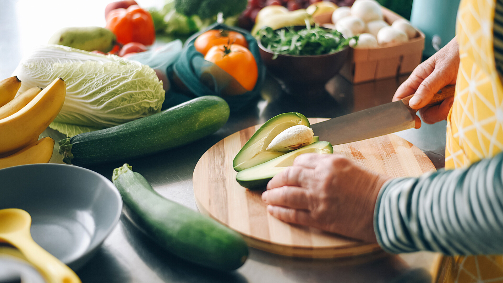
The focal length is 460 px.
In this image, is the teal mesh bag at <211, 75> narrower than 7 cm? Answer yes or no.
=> no
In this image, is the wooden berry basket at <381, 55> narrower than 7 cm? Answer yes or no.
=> no
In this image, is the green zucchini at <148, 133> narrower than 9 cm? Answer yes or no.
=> yes
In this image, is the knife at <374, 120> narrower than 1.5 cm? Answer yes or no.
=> no
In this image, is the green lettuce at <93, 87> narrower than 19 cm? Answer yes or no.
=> yes
